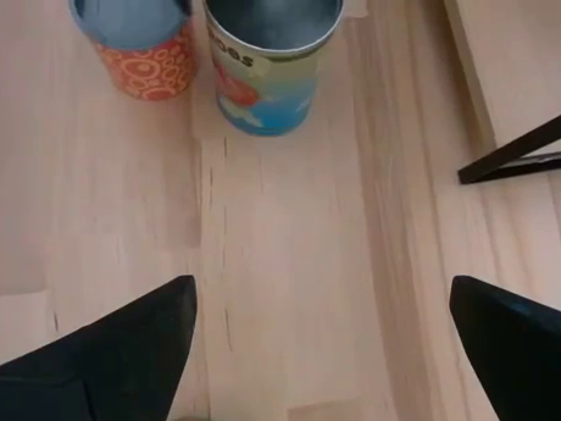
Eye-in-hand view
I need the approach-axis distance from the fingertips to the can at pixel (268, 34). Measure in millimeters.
108 mm

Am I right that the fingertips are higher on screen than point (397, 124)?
no

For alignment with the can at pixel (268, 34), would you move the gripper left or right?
left

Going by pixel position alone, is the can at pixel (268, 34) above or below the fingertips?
above

